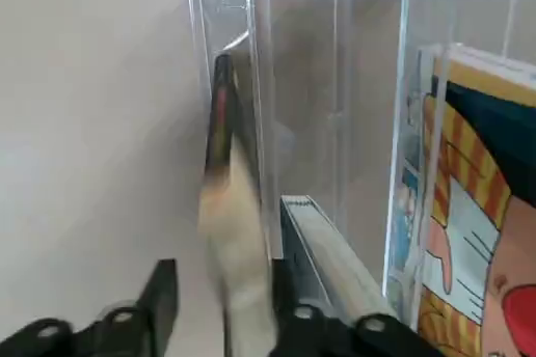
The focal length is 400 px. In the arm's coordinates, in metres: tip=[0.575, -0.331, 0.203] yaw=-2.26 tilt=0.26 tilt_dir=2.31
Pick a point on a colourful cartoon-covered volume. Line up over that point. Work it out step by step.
Colourful cartoon-covered volume: pixel (498, 196)
Going straight down, the gripper lands at: (226, 275)
Error right in the picture ~ 0.081 m
Error up in the picture ~ 0.048 m
Picture right, in the arm's axes = (cos(yaw), sin(yaw)) = (cos(-2.26), sin(-2.26)) = (-0.636, -0.772)
Picture up, in the arm's axes = (-sin(yaw), cos(yaw)) = (0.772, -0.636)
Move = error right * picture right + error up * picture up = 0.081 * (-0.636, -0.772) + 0.048 * (0.772, -0.636) = (-0.014, -0.093) m
Target = tip + move = (0.575, -0.331) + (-0.014, -0.093) = (0.561, -0.424) m
Distance to move = sqrt((-0.014)**2 + (-0.093)**2) = 0.094 m
Already lined up (within 0.02 m)? 0.094 >= 0.02, so no
